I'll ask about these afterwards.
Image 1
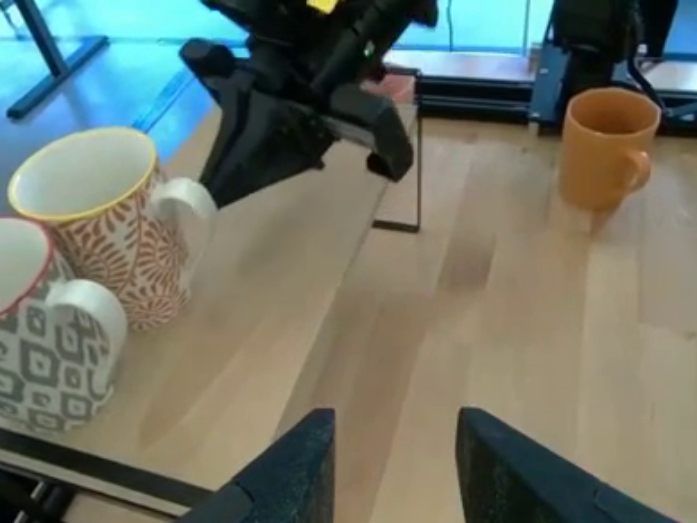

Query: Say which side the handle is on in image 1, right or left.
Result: left
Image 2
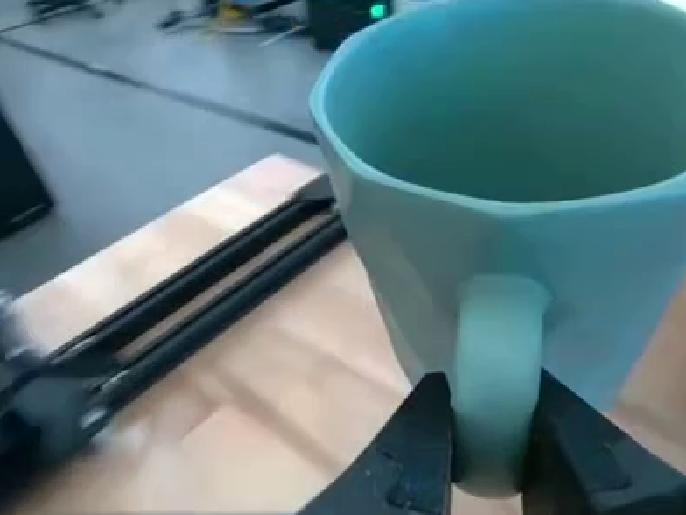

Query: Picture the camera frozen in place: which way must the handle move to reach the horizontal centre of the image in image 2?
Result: left
